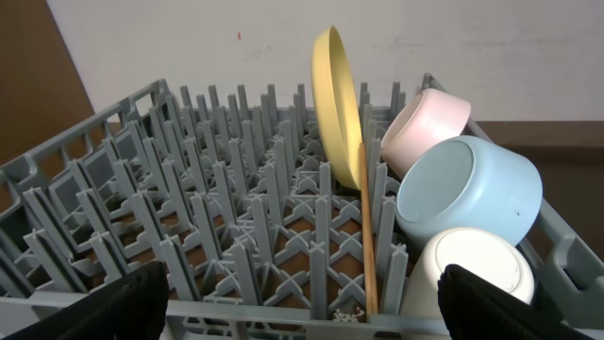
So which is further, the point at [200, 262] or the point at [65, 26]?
Comparing how far the point at [200, 262] and the point at [65, 26] are from the camera, the farther is the point at [65, 26].
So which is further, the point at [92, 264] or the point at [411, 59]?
Comparing how far the point at [92, 264] and the point at [411, 59] are from the camera, the farther is the point at [411, 59].
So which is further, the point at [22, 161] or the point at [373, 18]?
Comparing how far the point at [22, 161] and the point at [373, 18] are from the camera, the farther is the point at [373, 18].
